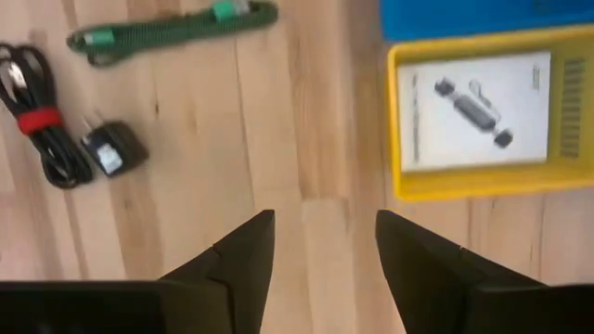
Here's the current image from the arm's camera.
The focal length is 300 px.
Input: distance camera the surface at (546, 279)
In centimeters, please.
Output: 29.5 cm
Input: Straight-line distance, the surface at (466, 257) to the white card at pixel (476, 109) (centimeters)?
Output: 20.5 cm
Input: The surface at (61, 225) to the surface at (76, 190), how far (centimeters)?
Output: 3.9 cm
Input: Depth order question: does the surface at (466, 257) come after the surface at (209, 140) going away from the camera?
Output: No
